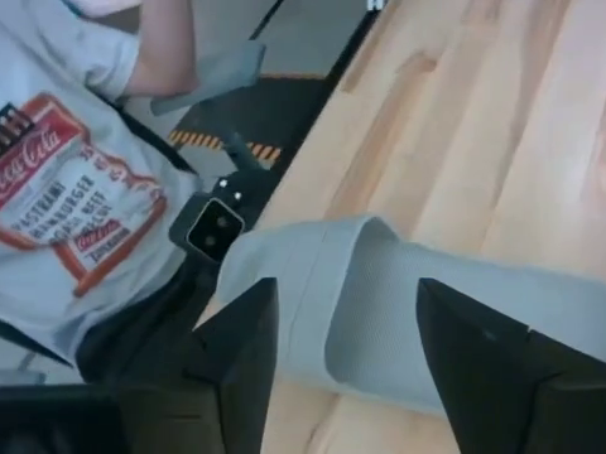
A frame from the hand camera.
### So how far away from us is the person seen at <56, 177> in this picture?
58.7 cm.

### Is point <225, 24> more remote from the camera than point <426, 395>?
Yep.

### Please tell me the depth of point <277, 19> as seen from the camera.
233.2 cm.

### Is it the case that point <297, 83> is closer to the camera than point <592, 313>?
Nope.

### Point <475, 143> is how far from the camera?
29.1 cm.

